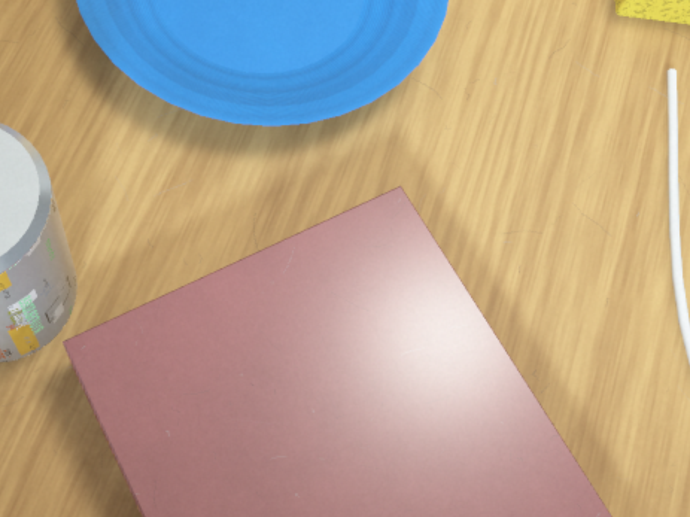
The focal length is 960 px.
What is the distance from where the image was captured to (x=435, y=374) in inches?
17.27

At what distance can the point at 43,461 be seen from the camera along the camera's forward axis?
1.409ft

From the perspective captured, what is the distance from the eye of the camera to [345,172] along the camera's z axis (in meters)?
0.51

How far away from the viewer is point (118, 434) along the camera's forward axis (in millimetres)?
406

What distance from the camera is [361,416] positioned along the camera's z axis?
16.76 inches

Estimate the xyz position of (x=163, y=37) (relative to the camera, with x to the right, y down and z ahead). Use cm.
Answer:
(-10.0, -12.1, 51.7)

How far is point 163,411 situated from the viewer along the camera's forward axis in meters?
0.41

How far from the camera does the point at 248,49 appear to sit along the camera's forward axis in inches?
20.69

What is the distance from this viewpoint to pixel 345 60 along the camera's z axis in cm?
52.8

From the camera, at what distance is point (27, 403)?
1.437 ft
